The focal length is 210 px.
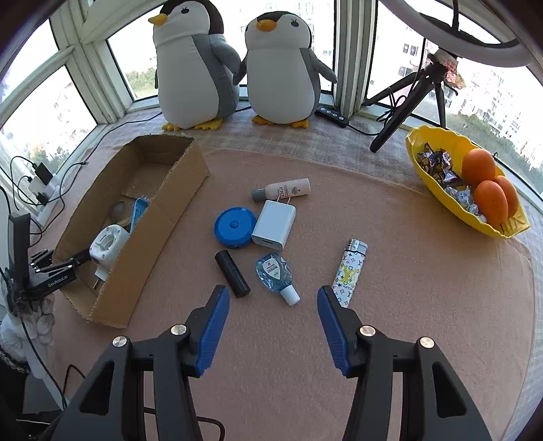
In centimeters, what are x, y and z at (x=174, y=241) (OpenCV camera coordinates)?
(-12.5, 0.7, 24.7)

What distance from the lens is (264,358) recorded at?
179mm

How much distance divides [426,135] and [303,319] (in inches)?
13.66

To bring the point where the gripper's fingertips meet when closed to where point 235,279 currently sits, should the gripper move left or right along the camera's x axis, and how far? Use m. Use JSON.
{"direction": "left", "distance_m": 0.039}

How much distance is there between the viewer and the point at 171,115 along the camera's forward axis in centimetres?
34.1

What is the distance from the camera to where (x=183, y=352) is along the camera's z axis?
0.218ft

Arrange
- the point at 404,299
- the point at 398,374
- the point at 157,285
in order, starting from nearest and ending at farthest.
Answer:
the point at 398,374, the point at 404,299, the point at 157,285

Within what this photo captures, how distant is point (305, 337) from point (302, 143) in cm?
27.9

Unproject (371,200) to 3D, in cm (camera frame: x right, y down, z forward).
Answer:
(12.9, -4.6, 25.1)

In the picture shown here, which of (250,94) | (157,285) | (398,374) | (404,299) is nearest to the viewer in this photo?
(398,374)

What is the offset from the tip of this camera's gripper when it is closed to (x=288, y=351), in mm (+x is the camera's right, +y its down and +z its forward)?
(14, 76, 51)

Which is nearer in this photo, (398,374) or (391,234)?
(398,374)

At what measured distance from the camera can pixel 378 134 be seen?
0.906ft

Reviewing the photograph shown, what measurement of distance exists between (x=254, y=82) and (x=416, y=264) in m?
0.358

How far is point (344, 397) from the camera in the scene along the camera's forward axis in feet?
0.495

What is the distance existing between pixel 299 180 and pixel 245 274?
12.8 cm

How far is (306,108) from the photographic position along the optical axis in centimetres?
29.9

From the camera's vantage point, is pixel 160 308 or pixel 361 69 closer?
pixel 160 308

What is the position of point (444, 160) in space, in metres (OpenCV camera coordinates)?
(0.264, -0.116, 0.226)

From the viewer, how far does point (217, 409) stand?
153 millimetres

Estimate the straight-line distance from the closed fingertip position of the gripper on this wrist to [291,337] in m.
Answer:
0.086

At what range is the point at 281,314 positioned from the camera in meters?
0.198

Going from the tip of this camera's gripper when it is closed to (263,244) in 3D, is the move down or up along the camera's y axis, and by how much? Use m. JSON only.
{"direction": "up", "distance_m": 0.027}

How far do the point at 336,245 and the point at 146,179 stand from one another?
0.314 meters

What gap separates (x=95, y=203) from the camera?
0.827 ft

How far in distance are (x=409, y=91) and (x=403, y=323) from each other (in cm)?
34.4
